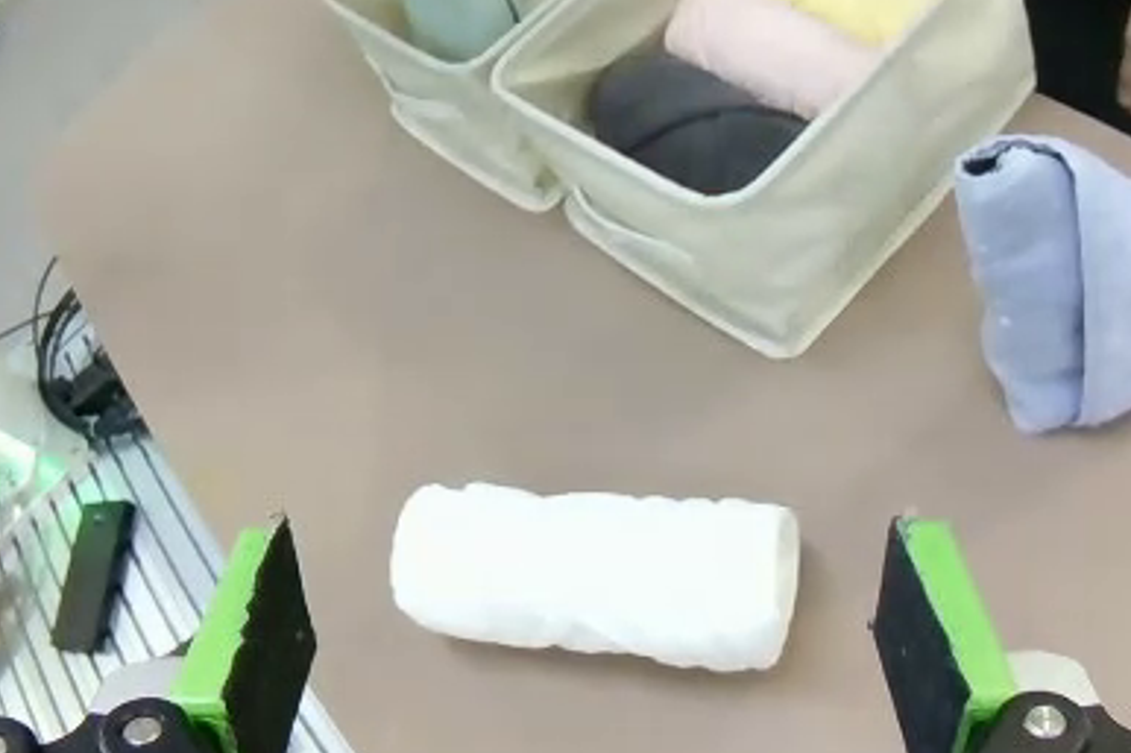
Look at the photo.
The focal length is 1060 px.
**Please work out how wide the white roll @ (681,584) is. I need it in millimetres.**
The white roll @ (681,584): about 80 mm.

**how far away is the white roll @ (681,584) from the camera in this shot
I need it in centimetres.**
Looks like 47.4 cm.

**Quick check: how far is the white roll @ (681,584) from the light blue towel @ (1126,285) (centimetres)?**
I'd say 25.0 cm.

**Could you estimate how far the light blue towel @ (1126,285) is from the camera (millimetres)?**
Close to 447 mm.

